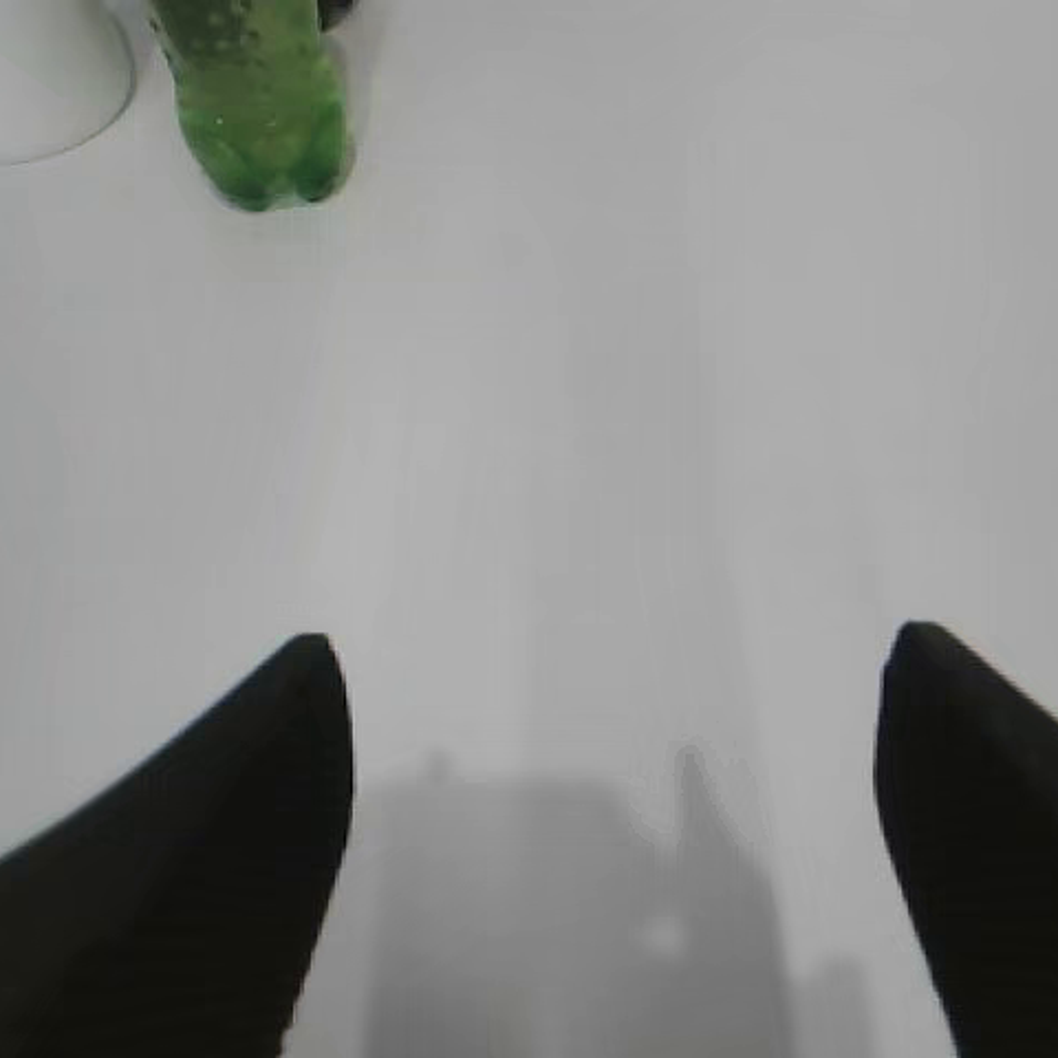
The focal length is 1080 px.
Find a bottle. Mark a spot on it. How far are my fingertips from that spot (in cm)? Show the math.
Where the fingertips would meet: at (622, 715), depth ≈ 12.1 cm
Bottle: at (258, 87), depth ≈ 35.7 cm
Ahead = object depth − fingertip depth = 35.7 − 12.1 = 23.6 cm
Right of the fingertips ≈ -12.1 cm
Down from the fingertips ≈ -15.7 cm
Straight-line distance = √(ahead² + right² + down²) = √(23.6² + (-12.1)² + (-15.7)²) = 30.8 cm
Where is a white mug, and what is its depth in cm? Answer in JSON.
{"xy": [27, 78], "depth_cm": 39.6}
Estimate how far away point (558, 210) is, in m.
0.414
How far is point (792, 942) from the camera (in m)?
0.268
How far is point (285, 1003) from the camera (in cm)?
10.0
